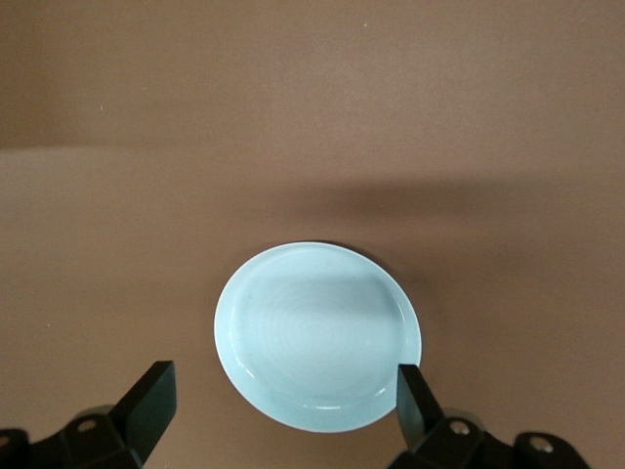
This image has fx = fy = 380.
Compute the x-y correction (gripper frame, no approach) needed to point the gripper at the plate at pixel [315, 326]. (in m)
0.013 m to the right / 0.044 m down

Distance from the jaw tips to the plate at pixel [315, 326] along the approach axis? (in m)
0.178 m

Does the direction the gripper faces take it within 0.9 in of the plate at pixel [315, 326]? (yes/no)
no

